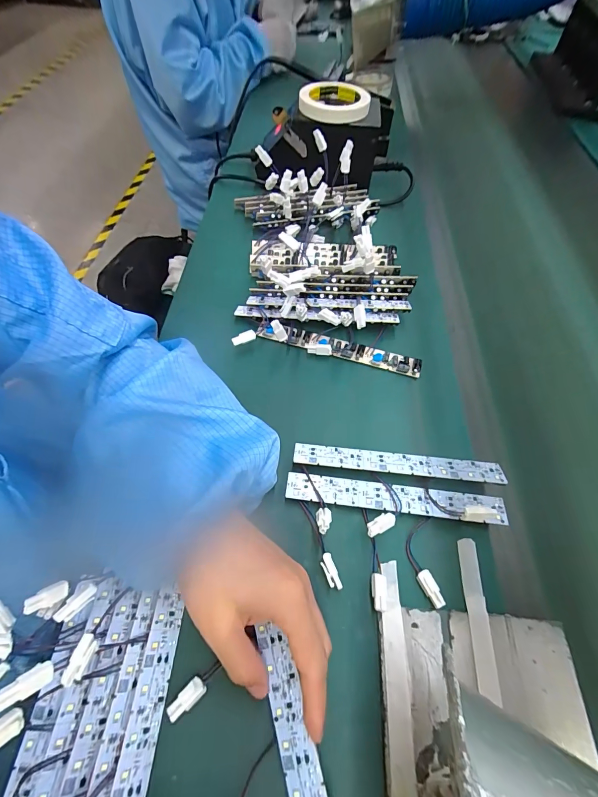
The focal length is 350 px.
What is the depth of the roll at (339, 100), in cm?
51.6
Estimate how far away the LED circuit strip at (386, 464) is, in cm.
32.4
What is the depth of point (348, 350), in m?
0.392
